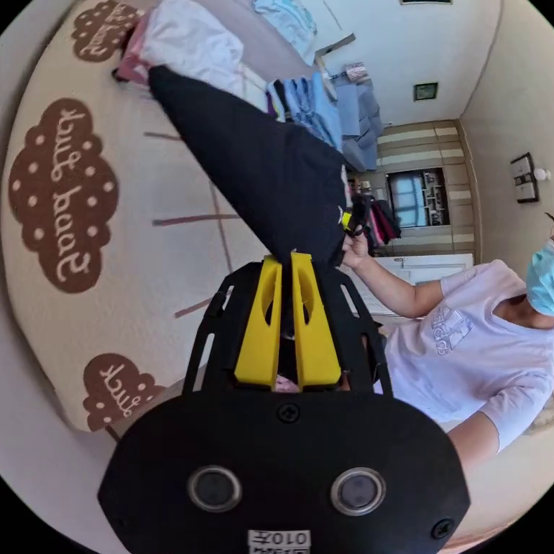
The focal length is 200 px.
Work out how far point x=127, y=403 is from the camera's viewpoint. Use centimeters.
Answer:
Depth: 25.7 cm.
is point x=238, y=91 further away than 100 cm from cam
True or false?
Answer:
False
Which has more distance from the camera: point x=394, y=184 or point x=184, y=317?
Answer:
Farther: point x=394, y=184
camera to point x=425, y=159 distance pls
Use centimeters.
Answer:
Point x=425, y=159 sits about 291.8 cm away.
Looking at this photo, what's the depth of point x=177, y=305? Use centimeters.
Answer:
Around 36.3 cm.
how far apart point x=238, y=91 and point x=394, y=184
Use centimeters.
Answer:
About 411.1 cm apart.
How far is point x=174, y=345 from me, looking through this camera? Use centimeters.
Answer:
Approximately 35.4 cm.
